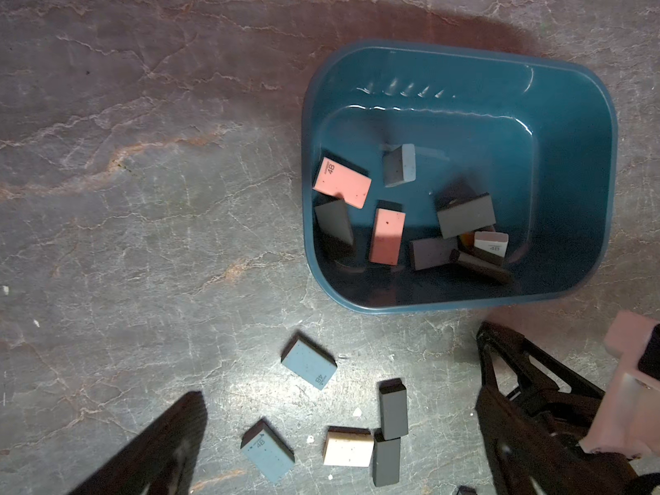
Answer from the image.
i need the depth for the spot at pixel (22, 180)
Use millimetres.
204 mm

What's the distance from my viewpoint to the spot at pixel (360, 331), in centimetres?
26 cm

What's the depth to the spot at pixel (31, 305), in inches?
8 in

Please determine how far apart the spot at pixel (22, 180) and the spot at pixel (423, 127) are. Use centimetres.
31 cm

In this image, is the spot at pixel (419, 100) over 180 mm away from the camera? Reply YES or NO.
YES

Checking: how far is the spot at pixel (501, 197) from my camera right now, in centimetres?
26 cm

